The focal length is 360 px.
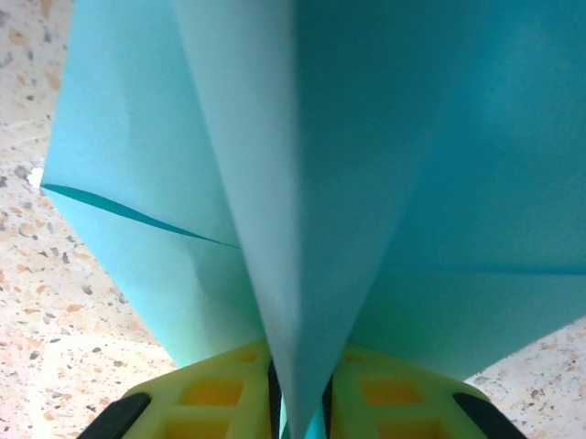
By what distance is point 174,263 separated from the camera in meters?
0.079

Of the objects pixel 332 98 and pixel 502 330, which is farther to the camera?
pixel 502 330

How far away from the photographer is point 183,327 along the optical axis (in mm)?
87

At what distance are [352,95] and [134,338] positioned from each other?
7.7 cm

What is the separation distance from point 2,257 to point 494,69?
0.357 feet

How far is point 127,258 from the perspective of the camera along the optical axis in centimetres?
7.9

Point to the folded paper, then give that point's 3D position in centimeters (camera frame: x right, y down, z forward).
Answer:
[366,137], at (1.4, -1.6, 6.7)

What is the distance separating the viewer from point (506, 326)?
8.9cm

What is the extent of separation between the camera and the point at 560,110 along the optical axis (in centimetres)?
6.8

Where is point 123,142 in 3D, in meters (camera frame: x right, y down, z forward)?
(-0.033, -0.016, 0.069)

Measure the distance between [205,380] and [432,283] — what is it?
0.054m

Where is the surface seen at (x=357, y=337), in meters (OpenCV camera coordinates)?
(0.015, 0.028, 0.087)

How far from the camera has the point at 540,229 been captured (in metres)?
0.078

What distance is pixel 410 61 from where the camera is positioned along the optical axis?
6.2 centimetres

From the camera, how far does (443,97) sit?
6.6 cm

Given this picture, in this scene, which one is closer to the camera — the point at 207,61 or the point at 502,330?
the point at 207,61

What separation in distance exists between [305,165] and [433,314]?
0.160 feet
